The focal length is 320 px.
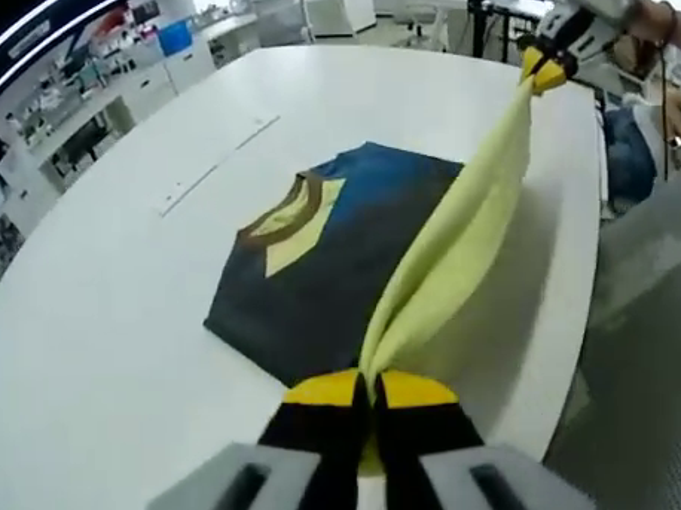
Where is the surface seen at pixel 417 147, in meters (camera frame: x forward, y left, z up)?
(0.429, -0.110, 0.156)

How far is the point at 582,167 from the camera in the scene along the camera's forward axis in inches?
13.58

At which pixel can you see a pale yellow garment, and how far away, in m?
(464, 241), 0.148 m

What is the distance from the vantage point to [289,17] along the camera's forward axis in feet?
6.754

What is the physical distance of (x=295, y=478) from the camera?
2.17 inches

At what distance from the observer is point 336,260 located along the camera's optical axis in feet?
1.087

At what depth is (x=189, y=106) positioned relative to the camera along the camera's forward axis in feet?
2.548

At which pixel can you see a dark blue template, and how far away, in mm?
(323, 263), 333 mm

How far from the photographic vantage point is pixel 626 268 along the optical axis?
8.77 inches

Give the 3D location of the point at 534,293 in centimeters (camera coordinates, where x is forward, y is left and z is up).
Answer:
(25.9, -18.5, -3.9)

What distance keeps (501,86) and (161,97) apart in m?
2.283

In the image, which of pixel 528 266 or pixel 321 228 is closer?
pixel 528 266

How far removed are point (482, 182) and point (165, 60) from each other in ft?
8.406

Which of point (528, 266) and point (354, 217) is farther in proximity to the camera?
point (354, 217)

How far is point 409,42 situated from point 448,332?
3.315 m

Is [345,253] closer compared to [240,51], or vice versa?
[345,253]

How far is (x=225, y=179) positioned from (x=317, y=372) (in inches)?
14.03

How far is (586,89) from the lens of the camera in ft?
1.598

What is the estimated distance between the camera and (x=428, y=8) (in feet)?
7.026
